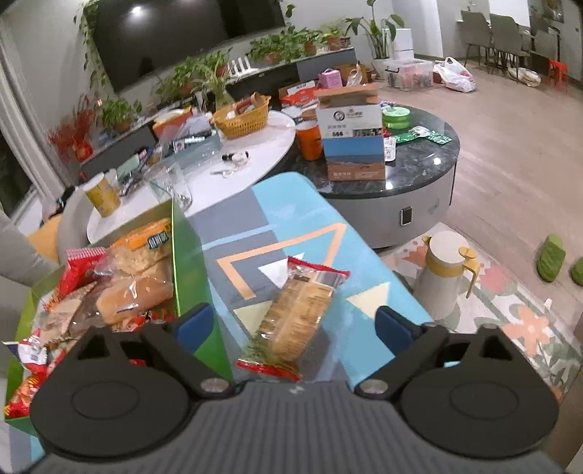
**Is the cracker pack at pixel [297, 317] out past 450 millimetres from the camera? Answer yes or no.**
No.

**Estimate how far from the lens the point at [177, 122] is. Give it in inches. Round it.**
37 inches.

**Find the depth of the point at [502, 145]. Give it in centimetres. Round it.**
121 centimetres.

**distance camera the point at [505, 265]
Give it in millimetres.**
714 millimetres.

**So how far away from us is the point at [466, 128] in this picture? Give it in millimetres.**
1402 millimetres.

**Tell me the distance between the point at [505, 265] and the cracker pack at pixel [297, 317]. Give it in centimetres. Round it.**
89 centimetres.

